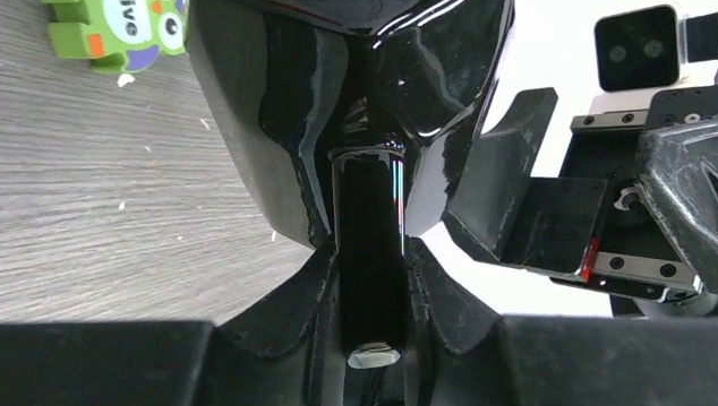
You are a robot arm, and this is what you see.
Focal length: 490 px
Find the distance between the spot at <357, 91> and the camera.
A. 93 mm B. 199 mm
A. 93 mm
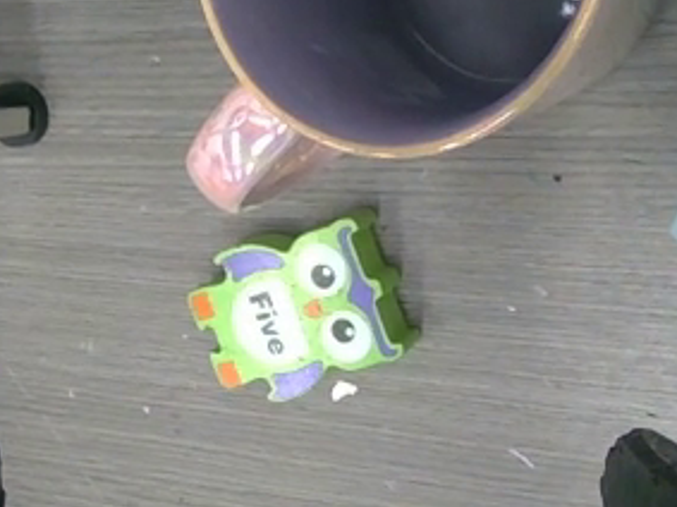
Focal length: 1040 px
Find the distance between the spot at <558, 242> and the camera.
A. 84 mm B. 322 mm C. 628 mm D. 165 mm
B. 322 mm
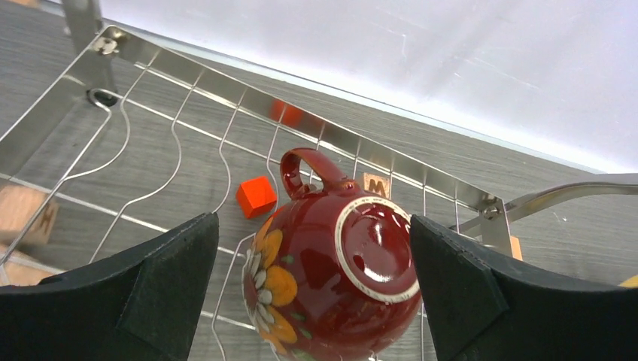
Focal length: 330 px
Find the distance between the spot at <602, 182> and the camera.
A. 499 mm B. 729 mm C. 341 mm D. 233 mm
D. 233 mm
